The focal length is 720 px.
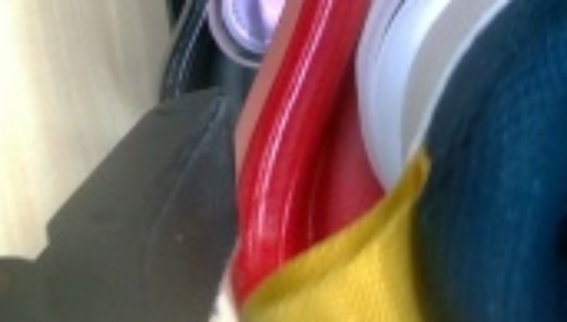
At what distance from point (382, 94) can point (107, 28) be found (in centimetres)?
33.7

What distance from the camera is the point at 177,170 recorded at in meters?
0.09

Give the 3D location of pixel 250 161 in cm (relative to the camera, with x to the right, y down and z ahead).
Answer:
(-0.6, 0.0, 15.9)

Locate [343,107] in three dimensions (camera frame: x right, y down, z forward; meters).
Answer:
(0.013, -0.012, 0.157)

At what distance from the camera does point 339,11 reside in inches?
5.93

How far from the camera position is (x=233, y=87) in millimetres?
374

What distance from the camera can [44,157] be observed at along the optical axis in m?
0.46

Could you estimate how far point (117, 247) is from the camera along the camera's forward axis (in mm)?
76

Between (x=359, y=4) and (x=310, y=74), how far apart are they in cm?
1.8

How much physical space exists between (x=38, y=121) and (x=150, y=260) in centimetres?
39.7

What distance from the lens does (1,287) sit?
0.242 ft

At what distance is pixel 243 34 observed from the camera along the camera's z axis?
33.2cm

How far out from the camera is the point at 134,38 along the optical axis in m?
0.45

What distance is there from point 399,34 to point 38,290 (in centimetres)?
8.4

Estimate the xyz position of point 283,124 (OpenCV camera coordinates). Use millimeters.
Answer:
(1, -8, 156)

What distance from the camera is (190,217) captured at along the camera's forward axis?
0.294 ft
